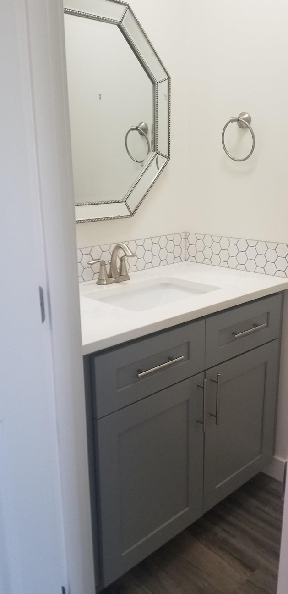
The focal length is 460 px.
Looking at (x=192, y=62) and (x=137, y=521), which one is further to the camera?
(x=192, y=62)

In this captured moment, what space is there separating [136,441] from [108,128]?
3.84 feet

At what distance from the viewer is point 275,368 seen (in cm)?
194

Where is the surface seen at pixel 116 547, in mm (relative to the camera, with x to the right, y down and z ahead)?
(-82, 747, 1378)

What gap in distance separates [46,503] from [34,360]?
38 cm

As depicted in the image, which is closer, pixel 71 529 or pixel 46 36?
pixel 46 36

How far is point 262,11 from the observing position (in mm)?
1753

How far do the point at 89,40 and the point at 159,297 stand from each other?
3.24 feet

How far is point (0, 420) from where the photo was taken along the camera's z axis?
3.36 ft

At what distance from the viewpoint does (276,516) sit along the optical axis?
184 centimetres

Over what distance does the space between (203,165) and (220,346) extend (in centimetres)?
91

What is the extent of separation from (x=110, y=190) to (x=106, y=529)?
3.98ft

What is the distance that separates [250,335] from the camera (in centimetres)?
174

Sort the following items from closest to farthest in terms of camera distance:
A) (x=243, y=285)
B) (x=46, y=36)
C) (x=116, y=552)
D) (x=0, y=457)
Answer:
(x=46, y=36), (x=0, y=457), (x=116, y=552), (x=243, y=285)

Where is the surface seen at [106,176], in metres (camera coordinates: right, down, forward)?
(-0.15, -0.48, 1.82)

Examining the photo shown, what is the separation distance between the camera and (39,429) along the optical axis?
3.57 feet

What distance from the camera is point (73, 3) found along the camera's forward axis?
1.60 metres

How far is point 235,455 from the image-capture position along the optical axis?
1801 millimetres

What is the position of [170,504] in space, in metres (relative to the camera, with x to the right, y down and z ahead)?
(0.09, 0.70, 1.56)

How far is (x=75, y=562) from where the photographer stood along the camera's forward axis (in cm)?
118

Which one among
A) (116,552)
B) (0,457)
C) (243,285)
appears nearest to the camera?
(0,457)

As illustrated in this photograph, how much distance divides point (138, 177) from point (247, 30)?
0.71 meters

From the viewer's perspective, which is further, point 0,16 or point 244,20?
point 244,20
